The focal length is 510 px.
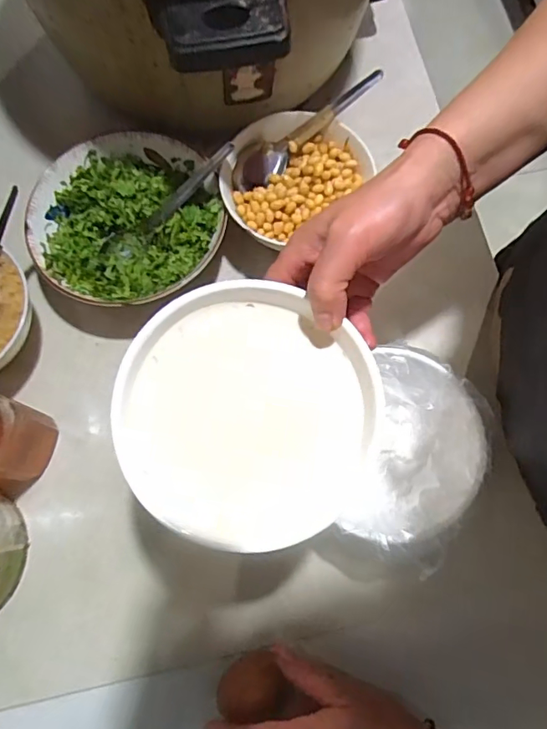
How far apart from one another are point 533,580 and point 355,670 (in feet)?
0.547

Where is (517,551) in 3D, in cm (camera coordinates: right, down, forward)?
(20.8, 16.0, 43.2)

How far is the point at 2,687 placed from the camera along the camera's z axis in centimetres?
40.3

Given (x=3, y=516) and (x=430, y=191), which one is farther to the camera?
(x=3, y=516)

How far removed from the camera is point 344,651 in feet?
1.364

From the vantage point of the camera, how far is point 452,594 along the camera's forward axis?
42.8cm

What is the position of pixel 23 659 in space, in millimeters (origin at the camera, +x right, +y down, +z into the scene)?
(-203, 238, 409)

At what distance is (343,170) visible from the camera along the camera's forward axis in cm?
47.6

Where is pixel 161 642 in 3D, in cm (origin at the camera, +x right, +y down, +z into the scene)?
(-9.4, 23.3, 42.4)

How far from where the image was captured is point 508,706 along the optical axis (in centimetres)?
40.0

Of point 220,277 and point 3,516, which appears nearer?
point 3,516

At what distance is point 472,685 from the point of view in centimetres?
40.5

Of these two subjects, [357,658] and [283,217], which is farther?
[283,217]

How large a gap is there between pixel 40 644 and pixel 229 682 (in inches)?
6.33

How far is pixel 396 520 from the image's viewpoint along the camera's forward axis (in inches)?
15.15

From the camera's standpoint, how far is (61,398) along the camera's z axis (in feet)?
1.540

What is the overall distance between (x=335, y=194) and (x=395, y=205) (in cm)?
20.2

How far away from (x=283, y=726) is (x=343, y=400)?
0.780 ft

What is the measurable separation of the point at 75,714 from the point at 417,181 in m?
0.466

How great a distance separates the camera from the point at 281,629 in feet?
1.380

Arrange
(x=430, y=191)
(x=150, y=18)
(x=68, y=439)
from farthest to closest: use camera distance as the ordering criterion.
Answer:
(x=68, y=439) > (x=150, y=18) > (x=430, y=191)

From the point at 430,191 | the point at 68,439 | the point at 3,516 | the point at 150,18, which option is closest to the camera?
the point at 430,191

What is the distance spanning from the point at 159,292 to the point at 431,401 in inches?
10.00
